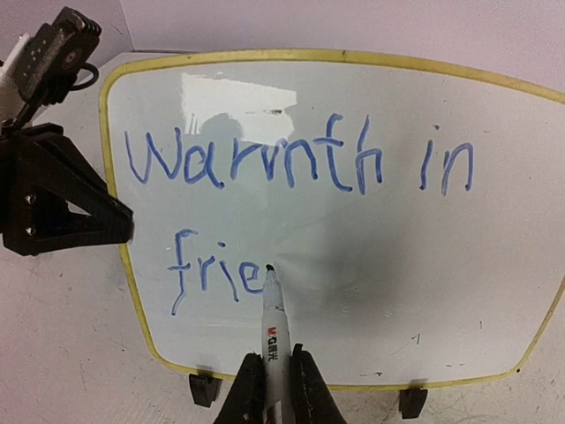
Please tell me the depth of the white marker at 274,331 as seen from the camera.
Answer:
104mm
Find the distance between the white marker at 274,331 and the whiteboard at 353,230.
Answer:
69mm
Where along the depth axis is the whiteboard at 353,230, counting from the camera?
Answer:
148mm
Let me know the depth of the spot at pixel 135,223.
Answer:
164mm
How far into the scene is the spot at pixel 393,179, counting from the camera?
Answer:
137mm
is the spot at pixel 387,169 more distant from the lens than the spot at pixel 153,361
Answer:
Nope
What is the Euclidean distance between the spot at pixel 135,223 and the spot at pixel 420,171?
Answer:
156mm
Estimate the true distance between the spot at pixel 89,376 and the spot at pixel 153,361.
Answer:
71mm
